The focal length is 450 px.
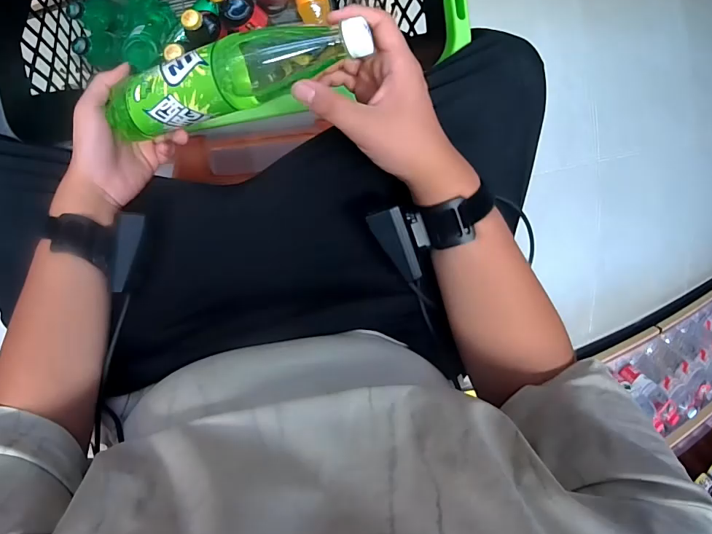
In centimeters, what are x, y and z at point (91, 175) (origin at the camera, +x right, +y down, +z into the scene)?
(-22.4, -7.6, 32.9)

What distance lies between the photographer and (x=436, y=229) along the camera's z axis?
13.70 inches

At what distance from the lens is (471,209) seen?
0.337 metres

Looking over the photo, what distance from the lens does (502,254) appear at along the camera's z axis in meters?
0.343

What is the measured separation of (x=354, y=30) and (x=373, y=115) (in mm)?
62

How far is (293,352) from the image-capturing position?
0.341 m

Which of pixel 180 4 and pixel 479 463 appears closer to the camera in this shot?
pixel 479 463

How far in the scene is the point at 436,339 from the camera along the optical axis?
407 mm

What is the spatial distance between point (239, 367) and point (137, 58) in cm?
59.9

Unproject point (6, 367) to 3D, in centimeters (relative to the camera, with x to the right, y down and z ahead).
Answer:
(-27.3, 9.1, 27.3)

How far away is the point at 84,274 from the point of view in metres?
0.314

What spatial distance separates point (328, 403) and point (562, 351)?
0.685 feet

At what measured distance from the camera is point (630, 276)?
133.2cm

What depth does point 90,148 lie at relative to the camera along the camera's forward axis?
322 mm

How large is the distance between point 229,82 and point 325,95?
75 millimetres

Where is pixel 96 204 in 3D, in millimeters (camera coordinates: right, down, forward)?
(-220, -50, 333)

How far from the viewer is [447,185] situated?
33.2 centimetres

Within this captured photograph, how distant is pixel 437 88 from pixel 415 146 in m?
0.134

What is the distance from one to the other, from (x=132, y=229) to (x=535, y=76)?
46.8cm
